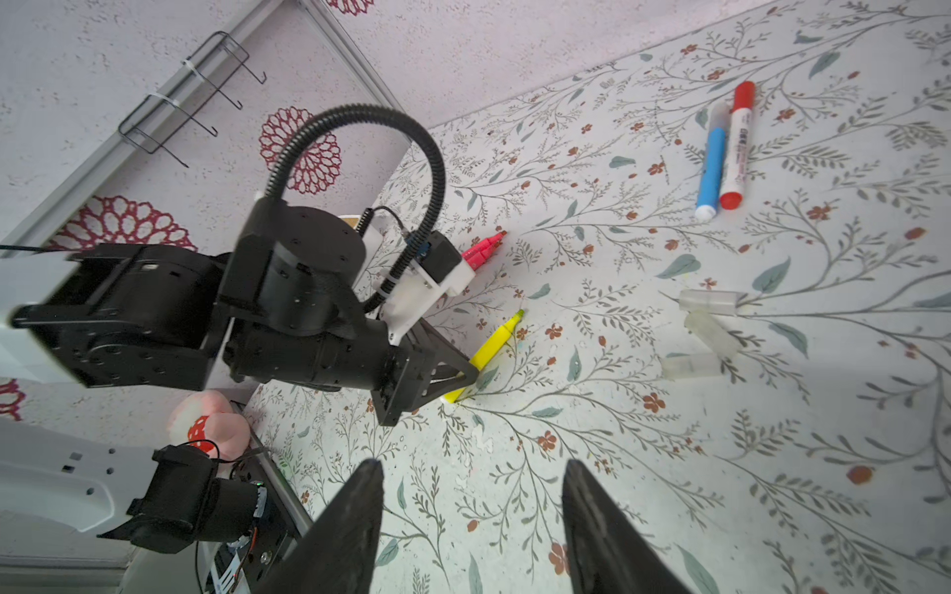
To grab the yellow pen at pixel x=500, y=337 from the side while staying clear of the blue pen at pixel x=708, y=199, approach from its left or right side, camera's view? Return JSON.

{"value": "left"}

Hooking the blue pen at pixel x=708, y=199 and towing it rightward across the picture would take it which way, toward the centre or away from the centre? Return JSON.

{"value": "away from the centre"}

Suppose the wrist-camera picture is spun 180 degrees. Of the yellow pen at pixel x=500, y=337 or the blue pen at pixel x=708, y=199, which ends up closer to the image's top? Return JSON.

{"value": "the yellow pen"}

